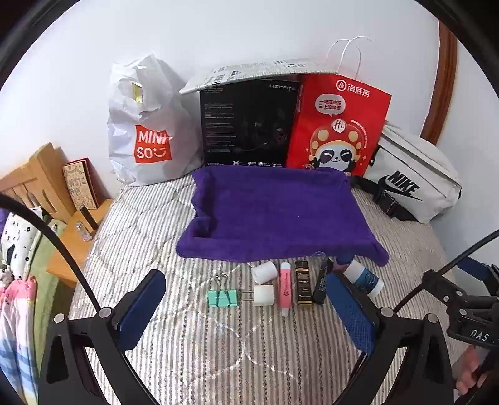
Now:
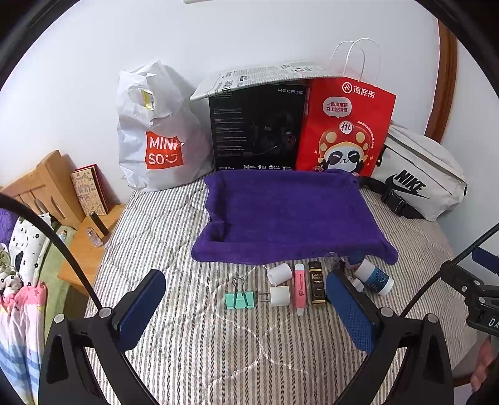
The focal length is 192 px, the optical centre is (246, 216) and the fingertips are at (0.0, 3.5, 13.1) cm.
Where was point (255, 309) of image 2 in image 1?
[239, 308]
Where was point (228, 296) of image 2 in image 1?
[211, 294]
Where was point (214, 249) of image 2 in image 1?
[199, 245]
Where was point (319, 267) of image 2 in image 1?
[306, 267]
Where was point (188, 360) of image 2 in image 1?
[169, 358]
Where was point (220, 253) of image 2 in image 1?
[205, 249]
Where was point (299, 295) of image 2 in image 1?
[284, 294]
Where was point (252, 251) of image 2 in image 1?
[238, 249]
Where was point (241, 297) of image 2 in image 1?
[224, 295]
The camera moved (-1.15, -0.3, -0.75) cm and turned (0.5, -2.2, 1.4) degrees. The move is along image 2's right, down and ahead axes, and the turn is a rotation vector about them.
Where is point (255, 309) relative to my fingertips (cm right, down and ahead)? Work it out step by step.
In image 1: (239, 308)
Lens distortion: small
Corrected for the turn = (239, 308) rotated by (-0.5, 2.2, -1.4) degrees = (249, 310)
Shift in x = 249 - 255 = -6 px, too small to triangulate
Estimated depth ≈ 26.5 cm
Right of the camera ≈ 1.5 cm
Down from the camera ≈ 14.1 cm
Offset = (right, down, depth) - fingertips = (1.5, 14.1, 26.5) - (0.0, 3.5, 13.1) = (1.5, 10.6, 13.4) cm
If I closed now, would that point be between the fingertips? no
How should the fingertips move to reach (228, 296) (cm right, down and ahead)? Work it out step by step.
In image 1: (211, 294)
Lens distortion: small
Corrected for the turn = (211, 294) rotated by (-0.5, 2.2, -1.4) degrees = (220, 296)
Shift in x = 220 - 228 = -8 px, too small to triangulate
Estimated depth ≈ 26.7 cm
Right of the camera ≈ -2.6 cm
Down from the camera ≈ 12.0 cm
Offset = (right, down, depth) - fingertips = (-2.6, 12.0, 26.7) - (0.0, 3.5, 13.1) = (-2.6, 8.5, 13.6) cm
If I closed now, would that point be between the fingertips? no
